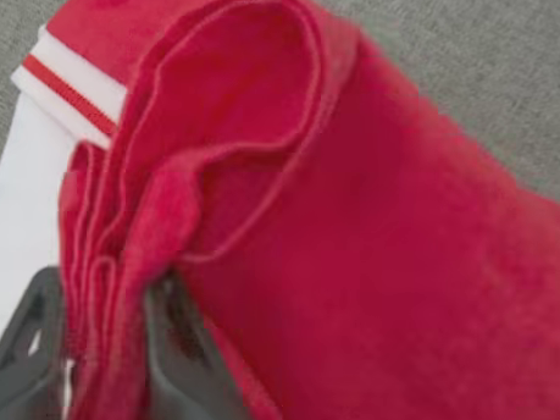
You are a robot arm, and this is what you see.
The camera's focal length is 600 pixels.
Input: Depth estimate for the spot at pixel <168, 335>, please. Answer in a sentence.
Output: The distance between the lens and the spot at pixel <168, 335> is 8.1 cm.
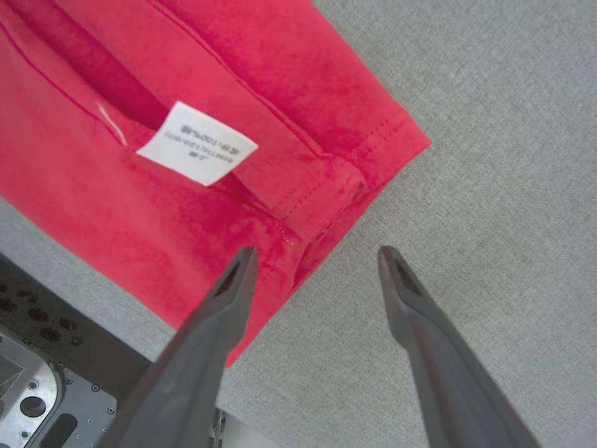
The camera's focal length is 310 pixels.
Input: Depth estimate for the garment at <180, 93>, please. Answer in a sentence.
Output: The distance between the lens and the garment at <180, 93> is 11.0 cm.
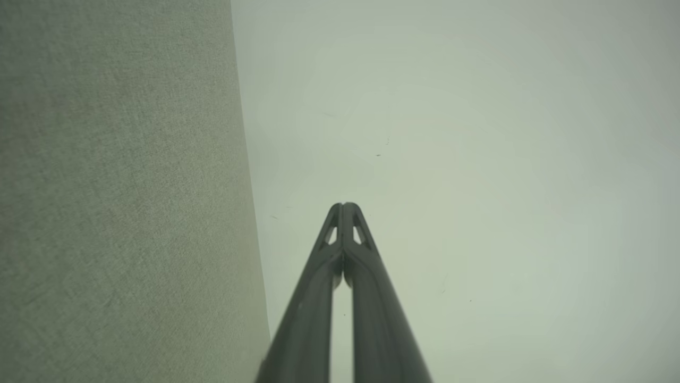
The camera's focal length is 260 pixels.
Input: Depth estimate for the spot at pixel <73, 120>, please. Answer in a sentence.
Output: The distance between the lens and the spot at pixel <73, 120> is 11.9 cm.
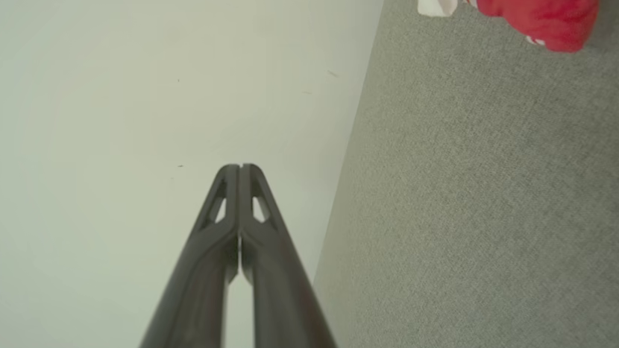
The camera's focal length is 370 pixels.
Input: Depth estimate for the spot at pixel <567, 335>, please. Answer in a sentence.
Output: The distance between the lens and the spot at pixel <567, 335> is 17.7 cm.
